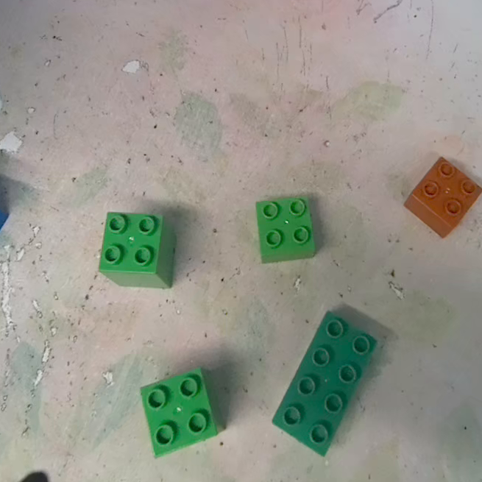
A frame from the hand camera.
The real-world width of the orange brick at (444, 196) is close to 3.1 cm.
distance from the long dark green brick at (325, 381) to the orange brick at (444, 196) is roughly 12.2 cm
